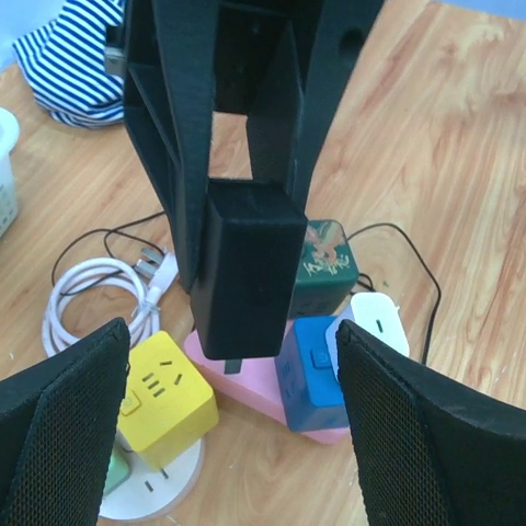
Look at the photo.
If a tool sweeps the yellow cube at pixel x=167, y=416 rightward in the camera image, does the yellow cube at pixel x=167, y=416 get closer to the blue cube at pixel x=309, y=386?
yes
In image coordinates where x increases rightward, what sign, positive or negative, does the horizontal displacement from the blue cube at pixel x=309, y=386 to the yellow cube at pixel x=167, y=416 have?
negative
